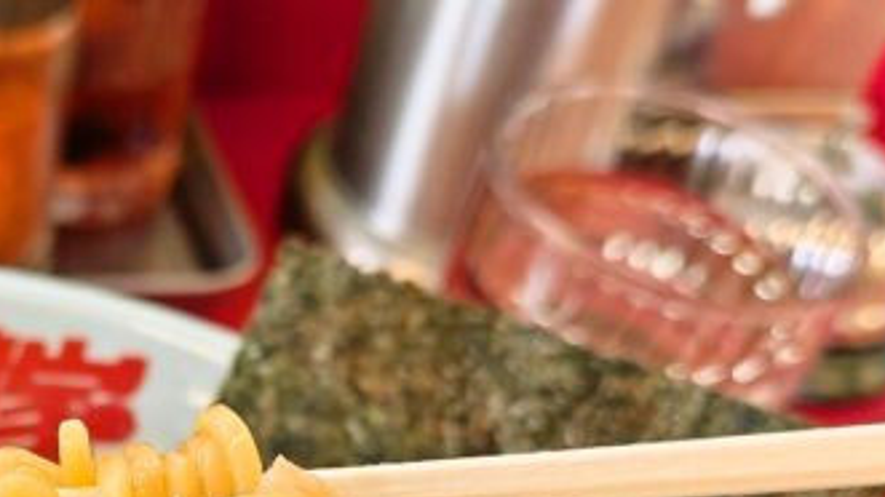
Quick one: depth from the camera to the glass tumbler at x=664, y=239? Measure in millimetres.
484 millimetres.
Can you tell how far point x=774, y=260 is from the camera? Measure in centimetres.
47.1 centimetres.
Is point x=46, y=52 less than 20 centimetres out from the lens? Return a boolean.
False
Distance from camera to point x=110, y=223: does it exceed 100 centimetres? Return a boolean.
False
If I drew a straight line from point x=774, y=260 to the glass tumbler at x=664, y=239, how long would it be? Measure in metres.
0.024 metres.
